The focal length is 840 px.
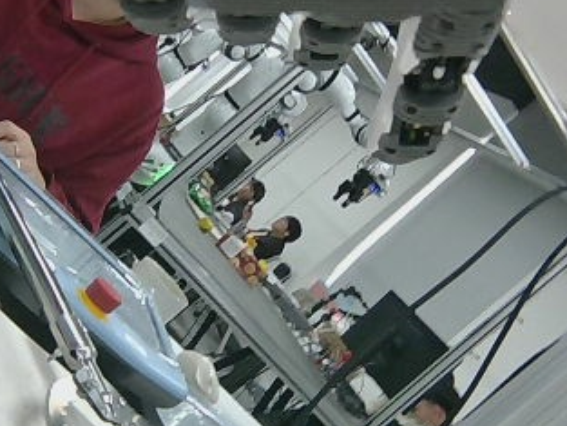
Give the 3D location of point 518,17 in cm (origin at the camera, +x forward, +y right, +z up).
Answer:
(8.5, 2.3, 2.0)

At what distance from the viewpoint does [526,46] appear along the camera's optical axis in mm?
86

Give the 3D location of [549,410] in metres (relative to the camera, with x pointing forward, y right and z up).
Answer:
(0.615, 0.193, -0.143)

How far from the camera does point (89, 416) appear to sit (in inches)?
20.83

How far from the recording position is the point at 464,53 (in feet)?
0.605

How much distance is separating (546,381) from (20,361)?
0.372 metres

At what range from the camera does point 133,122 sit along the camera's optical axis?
141.3 cm

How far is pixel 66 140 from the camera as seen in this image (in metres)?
1.347

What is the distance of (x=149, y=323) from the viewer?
78.2 cm

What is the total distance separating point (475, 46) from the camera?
0.598 ft

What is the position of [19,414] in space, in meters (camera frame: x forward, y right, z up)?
(0.439, -0.140, -0.107)

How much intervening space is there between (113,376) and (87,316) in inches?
2.39

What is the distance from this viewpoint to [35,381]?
0.492 m

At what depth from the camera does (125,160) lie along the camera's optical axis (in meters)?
1.436
